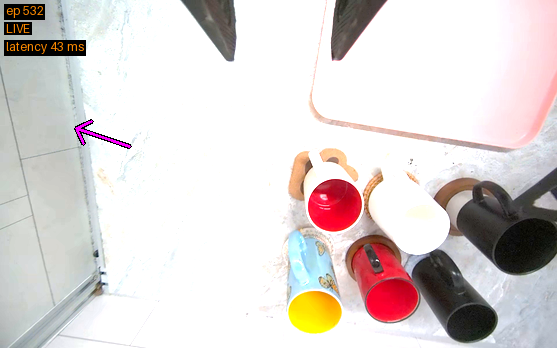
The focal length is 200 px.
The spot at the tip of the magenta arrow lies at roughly 0.392 meters from the camera.
